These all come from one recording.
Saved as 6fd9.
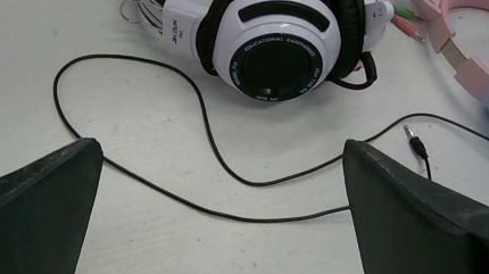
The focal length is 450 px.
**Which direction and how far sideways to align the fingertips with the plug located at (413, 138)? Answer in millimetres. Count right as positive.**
156

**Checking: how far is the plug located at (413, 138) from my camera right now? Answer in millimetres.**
381

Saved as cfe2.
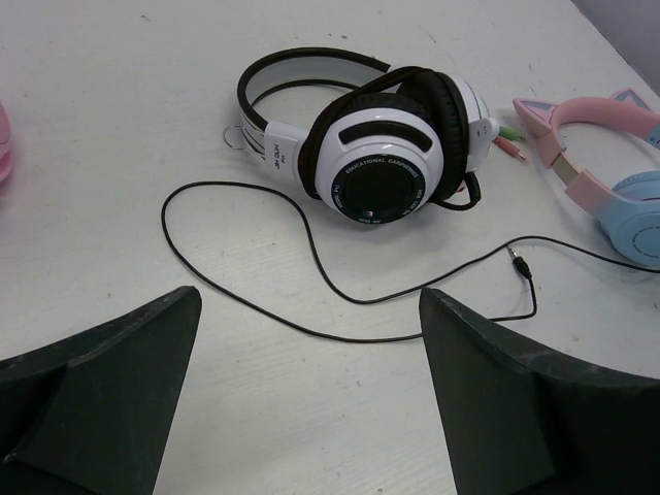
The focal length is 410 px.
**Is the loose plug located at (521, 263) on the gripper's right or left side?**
right

